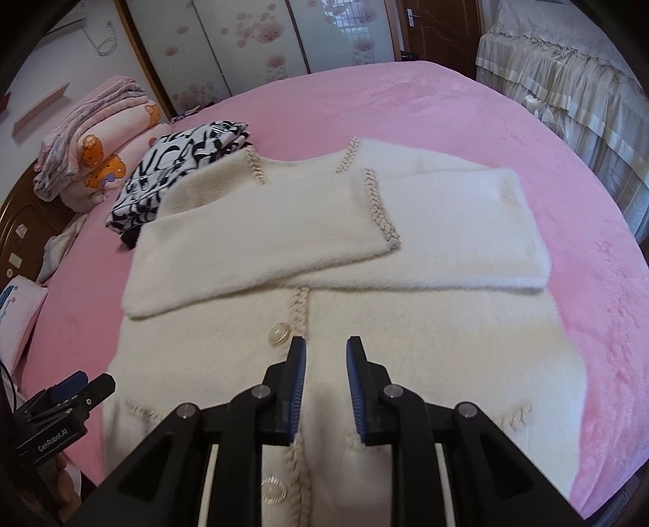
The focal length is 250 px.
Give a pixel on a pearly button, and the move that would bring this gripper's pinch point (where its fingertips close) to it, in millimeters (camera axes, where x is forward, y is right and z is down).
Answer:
(278, 335), offset (79, -42, 11)

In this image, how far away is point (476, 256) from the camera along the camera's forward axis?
0.213m

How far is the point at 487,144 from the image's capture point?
1.062 ft

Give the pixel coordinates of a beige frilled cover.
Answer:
(568, 81)

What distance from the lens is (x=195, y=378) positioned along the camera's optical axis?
0.198 metres

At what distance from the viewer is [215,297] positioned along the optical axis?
256mm

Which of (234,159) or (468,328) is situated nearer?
(468,328)

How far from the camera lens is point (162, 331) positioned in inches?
9.57

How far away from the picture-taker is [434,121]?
1.305ft

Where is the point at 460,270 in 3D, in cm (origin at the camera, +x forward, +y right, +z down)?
(21.1, 12.7, -0.9)

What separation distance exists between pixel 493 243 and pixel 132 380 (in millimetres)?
436

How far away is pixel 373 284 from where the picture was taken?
0.224 metres

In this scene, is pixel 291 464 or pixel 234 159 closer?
pixel 291 464

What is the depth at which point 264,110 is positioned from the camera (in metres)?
0.703

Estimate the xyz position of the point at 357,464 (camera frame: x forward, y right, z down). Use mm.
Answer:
(136, 22, 127)

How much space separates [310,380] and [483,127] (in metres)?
0.546

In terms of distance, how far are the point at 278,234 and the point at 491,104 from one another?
656 mm

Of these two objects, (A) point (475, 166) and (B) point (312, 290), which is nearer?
(B) point (312, 290)

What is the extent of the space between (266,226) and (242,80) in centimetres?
210.3
